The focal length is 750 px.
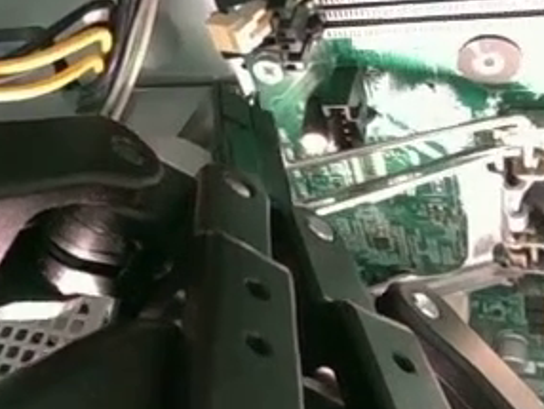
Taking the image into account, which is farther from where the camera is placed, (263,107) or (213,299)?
(263,107)

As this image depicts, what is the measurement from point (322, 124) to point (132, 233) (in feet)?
0.206

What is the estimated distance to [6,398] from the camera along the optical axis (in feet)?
0.221

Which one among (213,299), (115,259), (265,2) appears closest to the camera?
(213,299)

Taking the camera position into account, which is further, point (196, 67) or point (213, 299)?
point (196, 67)

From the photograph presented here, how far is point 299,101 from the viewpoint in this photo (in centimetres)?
16.7

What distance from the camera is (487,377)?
113 mm

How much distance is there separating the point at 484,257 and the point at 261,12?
0.092m

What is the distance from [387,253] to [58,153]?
125 millimetres

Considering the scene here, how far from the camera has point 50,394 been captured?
70 mm

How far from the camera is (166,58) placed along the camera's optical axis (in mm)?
181

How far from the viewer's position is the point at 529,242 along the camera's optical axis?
18.6 centimetres

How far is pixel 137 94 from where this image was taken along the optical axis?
0.604 feet

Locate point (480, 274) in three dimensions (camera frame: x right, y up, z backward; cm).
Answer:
(4.9, -1.7, -19.4)

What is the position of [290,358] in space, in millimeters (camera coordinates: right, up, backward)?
(2, -17, -86)

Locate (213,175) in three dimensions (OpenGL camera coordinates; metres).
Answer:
(-0.009, 0.005, -0.122)

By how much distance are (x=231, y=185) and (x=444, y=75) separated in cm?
5.6

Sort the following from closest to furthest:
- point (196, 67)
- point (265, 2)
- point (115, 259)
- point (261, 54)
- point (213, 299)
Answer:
point (213, 299) → point (115, 259) → point (265, 2) → point (261, 54) → point (196, 67)

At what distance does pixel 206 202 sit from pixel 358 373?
0.114ft

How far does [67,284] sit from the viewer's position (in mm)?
111

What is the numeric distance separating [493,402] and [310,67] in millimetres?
76

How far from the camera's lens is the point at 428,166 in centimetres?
17.6

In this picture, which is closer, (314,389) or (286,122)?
(314,389)
